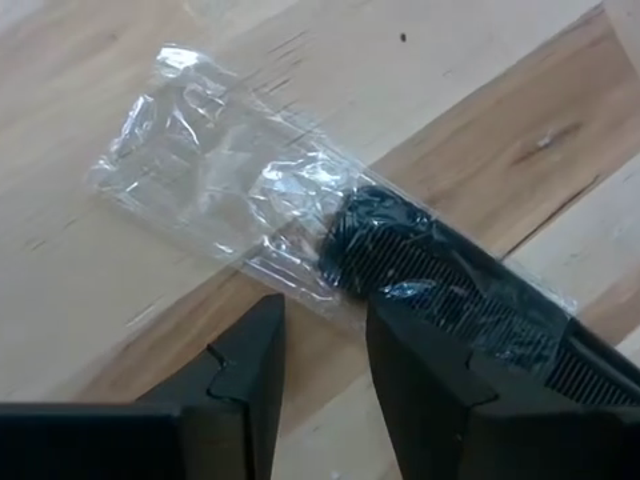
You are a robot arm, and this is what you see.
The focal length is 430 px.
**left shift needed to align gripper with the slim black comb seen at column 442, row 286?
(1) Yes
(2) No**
2

